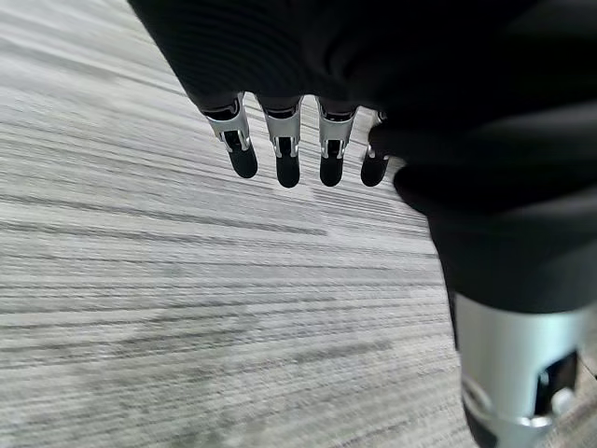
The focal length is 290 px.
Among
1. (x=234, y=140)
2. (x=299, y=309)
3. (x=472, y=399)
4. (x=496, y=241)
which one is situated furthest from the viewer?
(x=299, y=309)

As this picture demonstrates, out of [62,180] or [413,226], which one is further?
[413,226]

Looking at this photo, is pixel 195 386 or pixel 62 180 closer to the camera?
pixel 195 386

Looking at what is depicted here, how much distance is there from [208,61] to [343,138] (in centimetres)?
9.0

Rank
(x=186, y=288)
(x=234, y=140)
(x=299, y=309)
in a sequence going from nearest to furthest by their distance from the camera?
1. (x=234, y=140)
2. (x=186, y=288)
3. (x=299, y=309)

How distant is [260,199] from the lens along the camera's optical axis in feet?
1.303

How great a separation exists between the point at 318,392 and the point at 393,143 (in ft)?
0.798

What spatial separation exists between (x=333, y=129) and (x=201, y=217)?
224 millimetres

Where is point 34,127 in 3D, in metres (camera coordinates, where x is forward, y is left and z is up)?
(0.302, 0.281, 0.118)

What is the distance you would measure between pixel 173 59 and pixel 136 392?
8.20 inches

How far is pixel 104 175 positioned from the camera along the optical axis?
30.4 cm

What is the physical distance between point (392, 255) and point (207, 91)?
40.6 centimetres

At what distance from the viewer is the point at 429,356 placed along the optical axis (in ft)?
1.133

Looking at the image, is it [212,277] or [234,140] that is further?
[212,277]

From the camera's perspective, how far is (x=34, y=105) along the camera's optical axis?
32.1 cm

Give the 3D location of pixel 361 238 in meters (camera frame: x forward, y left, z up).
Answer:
(0.447, -0.087, 0.004)

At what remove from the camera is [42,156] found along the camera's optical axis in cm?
28.4

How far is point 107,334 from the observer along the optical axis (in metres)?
0.213

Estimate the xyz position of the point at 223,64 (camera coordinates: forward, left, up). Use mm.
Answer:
(77, 21, 46)

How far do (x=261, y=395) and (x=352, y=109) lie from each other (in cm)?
21.5

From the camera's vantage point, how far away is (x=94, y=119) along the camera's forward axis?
0.350m

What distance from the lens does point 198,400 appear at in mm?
211

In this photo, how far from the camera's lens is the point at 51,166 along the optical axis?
0.924 feet
